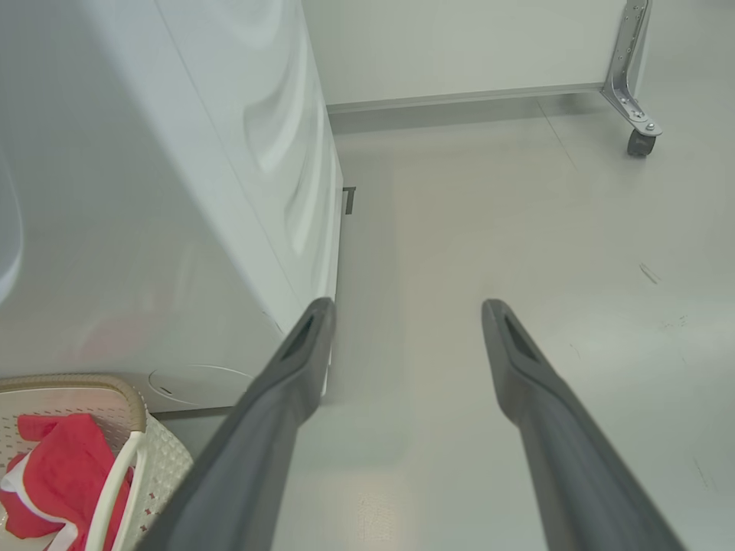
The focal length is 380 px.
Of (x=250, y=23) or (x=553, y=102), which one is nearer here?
(x=250, y=23)

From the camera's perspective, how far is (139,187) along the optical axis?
0.19 m

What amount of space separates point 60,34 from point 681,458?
514 millimetres

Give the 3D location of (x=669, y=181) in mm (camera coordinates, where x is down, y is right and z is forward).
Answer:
(-150, 481, 567)

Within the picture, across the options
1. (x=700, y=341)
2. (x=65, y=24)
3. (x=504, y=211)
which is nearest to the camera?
(x=65, y=24)

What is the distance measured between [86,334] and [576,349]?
46.2 cm

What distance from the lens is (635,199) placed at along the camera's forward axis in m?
0.56

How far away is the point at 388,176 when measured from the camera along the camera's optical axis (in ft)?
2.21

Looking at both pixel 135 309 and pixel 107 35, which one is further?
pixel 135 309

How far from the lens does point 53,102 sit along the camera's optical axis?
15.6 centimetres

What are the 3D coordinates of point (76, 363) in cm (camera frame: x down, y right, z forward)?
(7.2, -23.8, 31.6)

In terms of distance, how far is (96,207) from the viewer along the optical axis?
197mm

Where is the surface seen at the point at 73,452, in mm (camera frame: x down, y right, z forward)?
(155, -257, 335)

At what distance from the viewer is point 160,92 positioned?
6.71 inches

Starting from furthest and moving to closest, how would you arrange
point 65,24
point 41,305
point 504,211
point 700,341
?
point 504,211, point 700,341, point 41,305, point 65,24

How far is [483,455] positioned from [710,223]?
1.557 ft

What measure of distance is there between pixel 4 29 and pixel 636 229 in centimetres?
64.0

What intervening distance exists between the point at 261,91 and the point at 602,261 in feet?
1.50

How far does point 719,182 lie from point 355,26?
63.8cm

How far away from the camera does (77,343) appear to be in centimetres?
29.2

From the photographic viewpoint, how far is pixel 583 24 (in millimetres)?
609

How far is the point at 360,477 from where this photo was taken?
0.36 m

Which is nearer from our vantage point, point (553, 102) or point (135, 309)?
point (135, 309)
